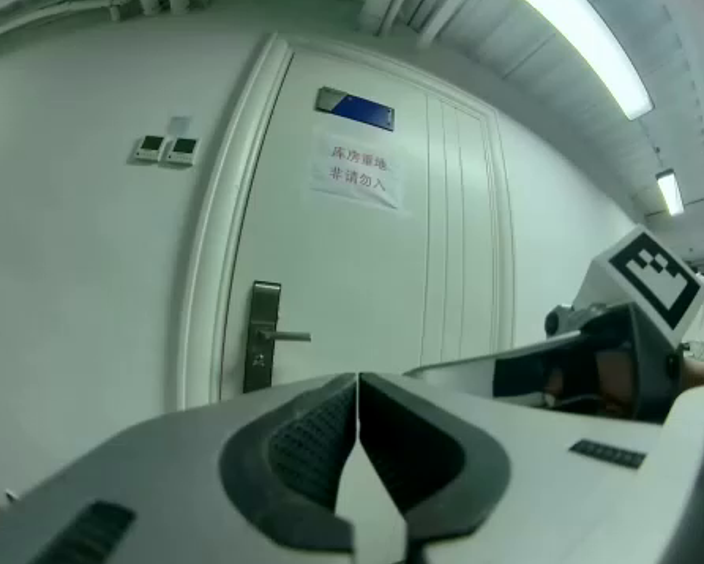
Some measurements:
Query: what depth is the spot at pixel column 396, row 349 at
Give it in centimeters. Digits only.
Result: 69.1
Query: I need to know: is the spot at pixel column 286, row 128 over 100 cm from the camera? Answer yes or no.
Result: no
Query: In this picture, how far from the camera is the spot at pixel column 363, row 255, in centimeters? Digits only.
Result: 68.0
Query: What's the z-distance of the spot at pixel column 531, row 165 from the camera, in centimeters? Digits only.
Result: 99.2
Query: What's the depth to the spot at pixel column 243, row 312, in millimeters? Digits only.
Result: 576
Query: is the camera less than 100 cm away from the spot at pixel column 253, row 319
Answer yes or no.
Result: yes
